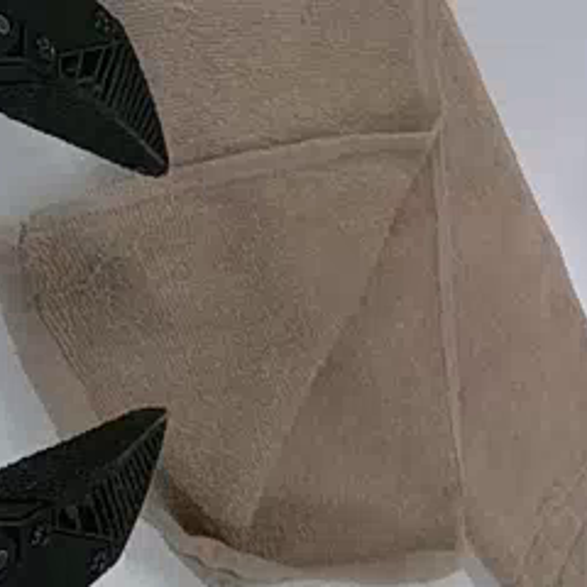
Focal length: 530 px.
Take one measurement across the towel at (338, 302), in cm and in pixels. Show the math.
Physical span ≈ 28.3 cm
Edge pixels: (66, 432), (537, 209)
Span in the image = √((537 − 66)² + (432 − 209)²) = 521 px
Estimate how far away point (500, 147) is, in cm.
32.3
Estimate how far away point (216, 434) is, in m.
0.245
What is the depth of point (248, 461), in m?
0.251
